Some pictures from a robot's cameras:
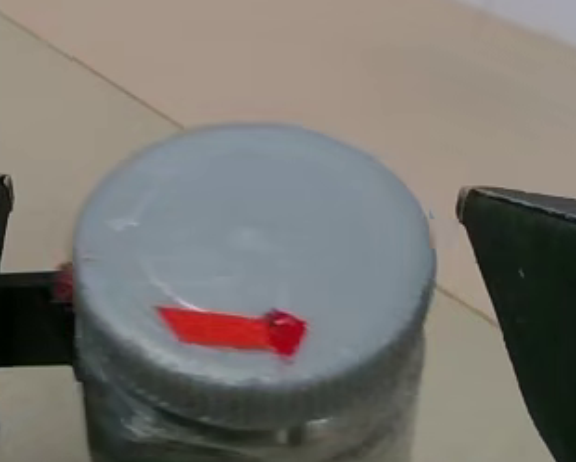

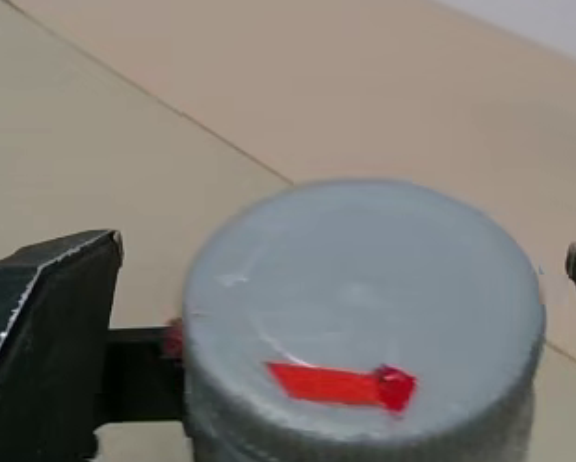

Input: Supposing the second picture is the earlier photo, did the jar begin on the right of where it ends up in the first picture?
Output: yes
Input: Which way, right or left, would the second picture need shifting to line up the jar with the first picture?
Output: left
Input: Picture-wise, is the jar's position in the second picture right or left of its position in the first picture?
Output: right
